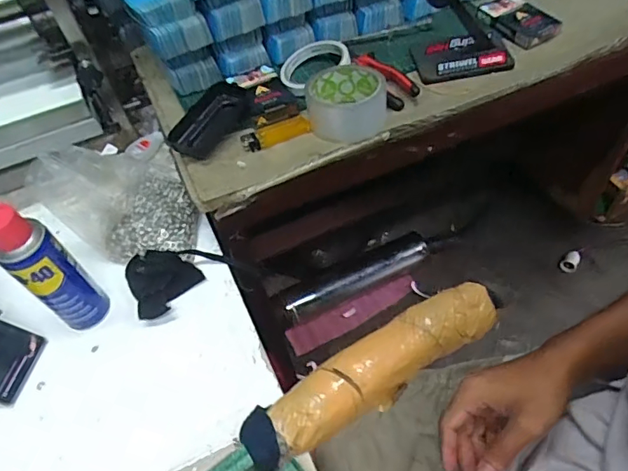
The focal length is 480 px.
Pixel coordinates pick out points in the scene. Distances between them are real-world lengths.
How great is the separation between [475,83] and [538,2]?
0.225 meters

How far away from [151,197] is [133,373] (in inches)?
8.50

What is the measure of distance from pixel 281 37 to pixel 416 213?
2.466ft

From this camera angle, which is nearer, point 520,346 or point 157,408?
point 157,408

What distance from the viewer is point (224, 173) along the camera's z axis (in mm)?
546

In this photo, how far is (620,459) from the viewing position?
0.386 metres

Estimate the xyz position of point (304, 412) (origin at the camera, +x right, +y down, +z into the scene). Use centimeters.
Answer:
(-0.4, 7.9, 21.1)

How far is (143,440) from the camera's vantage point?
0.472m

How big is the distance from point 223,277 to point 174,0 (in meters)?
0.330

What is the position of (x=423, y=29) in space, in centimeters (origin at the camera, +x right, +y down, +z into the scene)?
(15.2, -28.6, 67.7)

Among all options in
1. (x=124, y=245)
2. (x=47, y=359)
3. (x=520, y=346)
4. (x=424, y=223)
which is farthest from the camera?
(x=424, y=223)

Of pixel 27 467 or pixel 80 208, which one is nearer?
pixel 27 467

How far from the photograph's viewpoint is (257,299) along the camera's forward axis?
122.0 centimetres

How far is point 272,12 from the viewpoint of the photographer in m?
0.613

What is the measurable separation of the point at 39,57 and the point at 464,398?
2.072 ft

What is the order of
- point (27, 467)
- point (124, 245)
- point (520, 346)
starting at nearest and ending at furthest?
point (27, 467), point (124, 245), point (520, 346)

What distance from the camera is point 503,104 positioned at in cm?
62.5

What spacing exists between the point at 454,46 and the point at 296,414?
57.6 centimetres

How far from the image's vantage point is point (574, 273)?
1337mm

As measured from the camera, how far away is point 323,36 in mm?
683

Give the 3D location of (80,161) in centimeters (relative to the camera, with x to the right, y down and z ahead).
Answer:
(-26.4, -8.4, 55.4)

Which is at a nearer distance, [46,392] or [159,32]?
[46,392]

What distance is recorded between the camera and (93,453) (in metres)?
0.470
